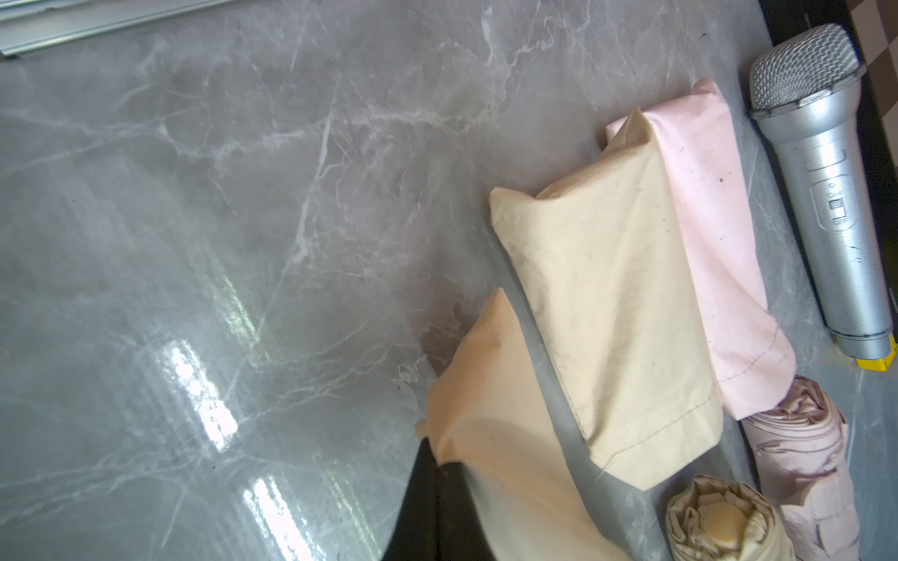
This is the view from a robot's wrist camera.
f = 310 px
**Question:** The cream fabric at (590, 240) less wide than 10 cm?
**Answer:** Yes

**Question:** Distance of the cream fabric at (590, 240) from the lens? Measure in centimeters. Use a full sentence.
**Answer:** The depth of the cream fabric at (590, 240) is 13.5 cm.

